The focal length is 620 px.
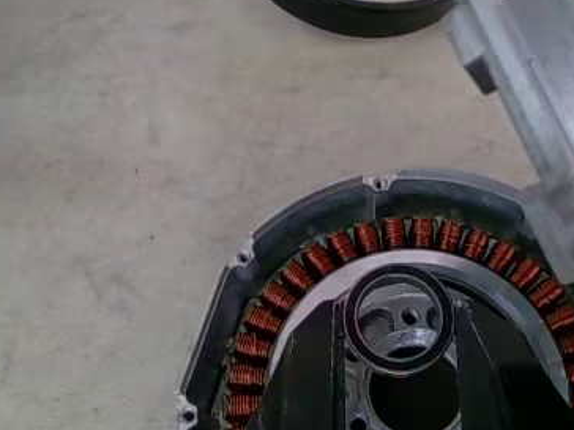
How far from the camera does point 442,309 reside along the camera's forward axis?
0.335 feet

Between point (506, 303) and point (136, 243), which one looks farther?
point (136, 243)

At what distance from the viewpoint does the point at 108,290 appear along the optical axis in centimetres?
15.9

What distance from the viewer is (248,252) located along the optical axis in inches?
5.29

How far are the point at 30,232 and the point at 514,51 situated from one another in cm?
13.5

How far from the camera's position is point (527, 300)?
12.1 centimetres

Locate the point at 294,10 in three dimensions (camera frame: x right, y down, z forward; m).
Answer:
(0.002, -0.062, 0.190)

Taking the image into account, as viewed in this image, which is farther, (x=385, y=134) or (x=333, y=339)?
(x=385, y=134)

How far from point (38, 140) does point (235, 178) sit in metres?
0.06

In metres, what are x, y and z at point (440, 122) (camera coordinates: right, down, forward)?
(0.043, -0.026, 0.174)

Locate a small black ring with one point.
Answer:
(399, 315)

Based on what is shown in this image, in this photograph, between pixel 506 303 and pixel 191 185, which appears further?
pixel 191 185

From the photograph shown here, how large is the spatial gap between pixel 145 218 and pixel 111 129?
0.03 m

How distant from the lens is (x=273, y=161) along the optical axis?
173 millimetres

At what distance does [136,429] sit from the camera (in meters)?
0.14

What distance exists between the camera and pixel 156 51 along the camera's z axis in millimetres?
194

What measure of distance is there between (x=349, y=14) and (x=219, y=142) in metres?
0.05

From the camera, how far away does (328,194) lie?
0.398 feet
